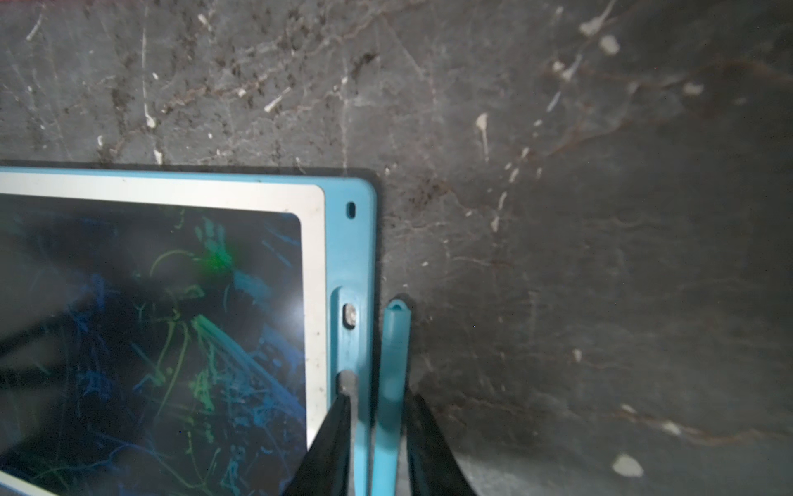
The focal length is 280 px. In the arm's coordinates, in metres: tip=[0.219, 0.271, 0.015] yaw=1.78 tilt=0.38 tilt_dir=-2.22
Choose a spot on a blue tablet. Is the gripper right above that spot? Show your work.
Blue tablet: pixel (188, 290)
Going straight down, the gripper lands at: (389, 400)
Error right in the image ≈ -0.082 m
Error up in the image ≈ 0.032 m
Image right, in the arm's axes = (cos(yaw), sin(yaw)) = (cos(1.78), sin(1.78)) = (-0.208, 0.978)
Image up, in the arm's axes = (-sin(yaw), cos(yaw)) = (-0.978, -0.208)
Move = error right × image right + error up × image up = -0.082 × (-0.208, 0.978) + 0.032 × (-0.978, -0.208) = (-0.014, -0.087) m
Target = tip + move = (0.219, 0.271) + (-0.014, -0.087) = (0.205, 0.184) m
Distance to move = √((-0.014)² + (-0.087)²) = 0.088 m
Lined up (within 0.02 m)? 0.088 ≥ 0.02, so no
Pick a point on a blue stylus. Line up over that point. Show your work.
Blue stylus: pixel (397, 312)
Going straight down, the gripper lands at: (389, 400)
Error right in the image ≈ 0.003 m
Error up in the image ≈ 0.031 m
Image right, in the arm's axes = (cos(yaw), sin(yaw)) = (cos(1.78), sin(1.78)) = (-0.208, 0.978)
Image up, in the arm's axes = (-sin(yaw), cos(yaw)) = (-0.978, -0.208)
Move = error right × image right + error up × image up = 0.003 × (-0.208, 0.978) + 0.031 × (-0.978, -0.208) = (-0.031, -0.004) m
Target = tip + move = (0.219, 0.271) + (-0.031, -0.004) = (0.188, 0.267) m
Distance to move = √((-0.031)² + (-0.004)²) = 0.031 m
Lined up before moving (within 0.02 m)? 0.031 ≥ 0.02, so no
